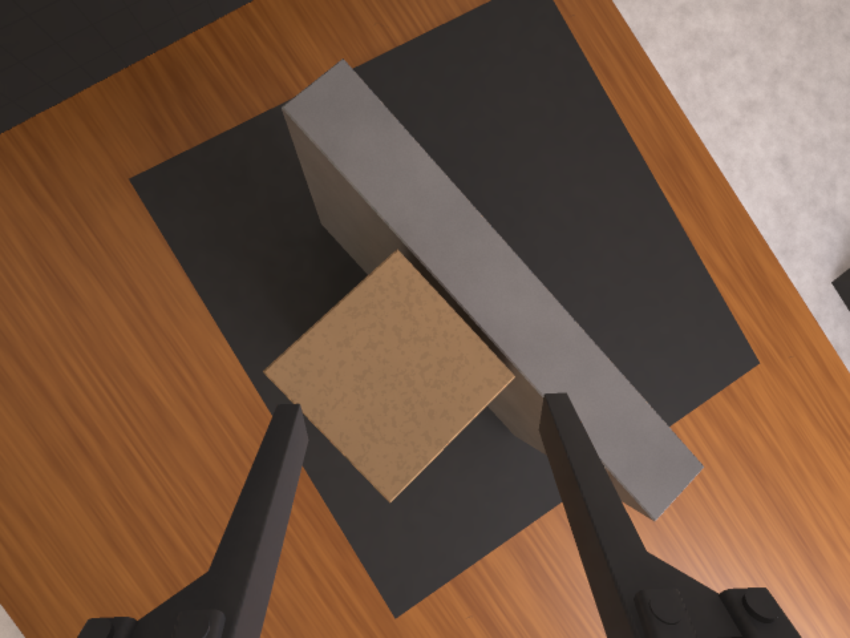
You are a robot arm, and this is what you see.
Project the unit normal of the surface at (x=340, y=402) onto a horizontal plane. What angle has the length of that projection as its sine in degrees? 0
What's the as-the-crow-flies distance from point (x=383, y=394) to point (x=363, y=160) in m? 0.100
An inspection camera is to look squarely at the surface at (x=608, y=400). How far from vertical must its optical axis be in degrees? 0
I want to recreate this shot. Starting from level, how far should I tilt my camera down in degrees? 82
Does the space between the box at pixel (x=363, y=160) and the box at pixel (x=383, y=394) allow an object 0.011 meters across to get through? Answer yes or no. No.
